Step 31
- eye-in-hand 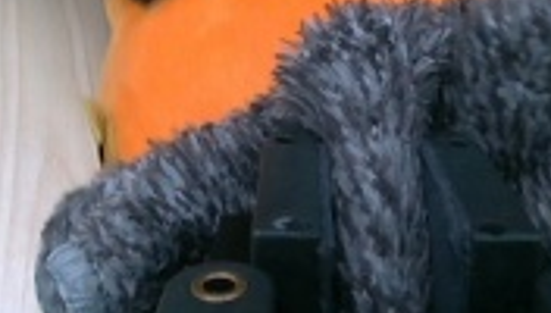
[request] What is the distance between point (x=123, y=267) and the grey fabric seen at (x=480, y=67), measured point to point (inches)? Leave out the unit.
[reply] 2.1
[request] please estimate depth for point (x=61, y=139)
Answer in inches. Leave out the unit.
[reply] 9.0
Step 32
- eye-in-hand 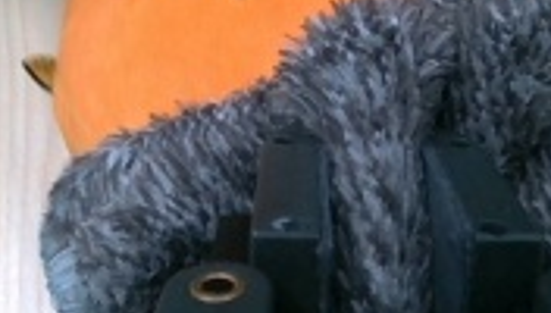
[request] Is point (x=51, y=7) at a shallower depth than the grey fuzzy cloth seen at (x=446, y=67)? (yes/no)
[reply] no
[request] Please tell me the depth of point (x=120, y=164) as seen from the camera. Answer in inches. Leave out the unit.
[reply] 3.7
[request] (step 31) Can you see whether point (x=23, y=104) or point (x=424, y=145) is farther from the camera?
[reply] point (x=23, y=104)
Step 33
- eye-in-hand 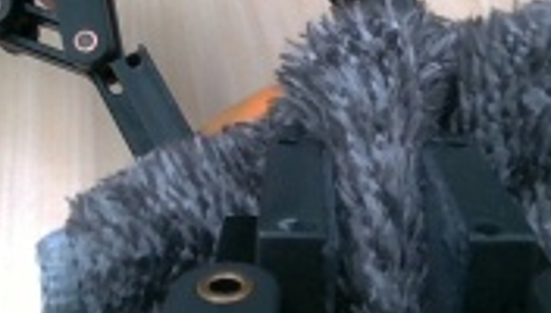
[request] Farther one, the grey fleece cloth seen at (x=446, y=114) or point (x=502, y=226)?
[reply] grey fleece cloth seen at (x=446, y=114)
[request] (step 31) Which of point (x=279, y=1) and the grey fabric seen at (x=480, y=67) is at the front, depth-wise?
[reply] grey fabric seen at (x=480, y=67)
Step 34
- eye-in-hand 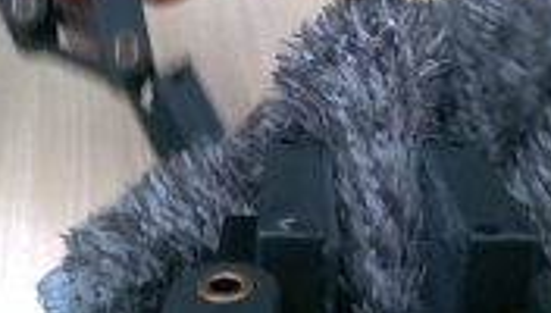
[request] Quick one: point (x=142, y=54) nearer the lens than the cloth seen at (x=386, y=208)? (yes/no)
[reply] no
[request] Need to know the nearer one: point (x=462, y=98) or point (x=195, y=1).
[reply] point (x=462, y=98)
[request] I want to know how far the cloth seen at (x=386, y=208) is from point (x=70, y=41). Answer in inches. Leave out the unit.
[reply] 3.5
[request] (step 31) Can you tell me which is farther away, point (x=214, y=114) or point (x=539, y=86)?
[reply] point (x=214, y=114)
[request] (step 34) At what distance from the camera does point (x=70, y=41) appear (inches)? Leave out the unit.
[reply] 5.7
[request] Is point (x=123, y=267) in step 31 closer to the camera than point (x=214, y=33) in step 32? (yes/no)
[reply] yes
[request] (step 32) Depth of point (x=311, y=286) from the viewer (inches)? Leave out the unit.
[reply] 2.8
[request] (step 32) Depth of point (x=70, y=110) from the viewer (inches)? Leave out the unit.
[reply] 6.3
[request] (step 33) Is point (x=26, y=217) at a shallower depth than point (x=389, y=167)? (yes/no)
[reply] no
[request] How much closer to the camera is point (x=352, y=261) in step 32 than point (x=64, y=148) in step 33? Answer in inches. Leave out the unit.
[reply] 8.2
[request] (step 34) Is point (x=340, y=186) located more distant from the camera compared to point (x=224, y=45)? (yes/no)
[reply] no
